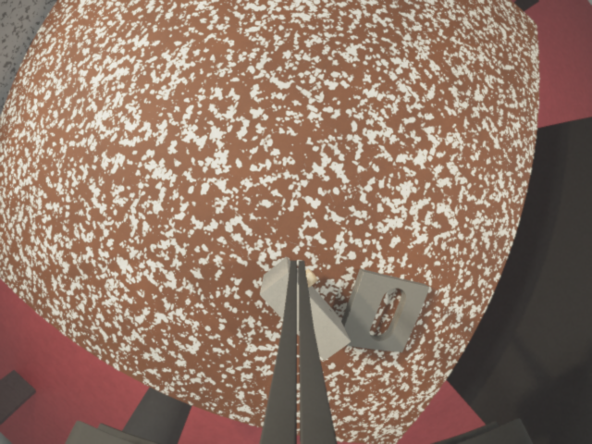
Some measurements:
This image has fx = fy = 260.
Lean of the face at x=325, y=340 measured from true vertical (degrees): 90
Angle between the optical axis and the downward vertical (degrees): 6
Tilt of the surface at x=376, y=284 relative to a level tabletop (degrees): 0
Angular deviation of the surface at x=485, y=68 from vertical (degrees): 90
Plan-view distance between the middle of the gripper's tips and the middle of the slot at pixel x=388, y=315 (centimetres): 11
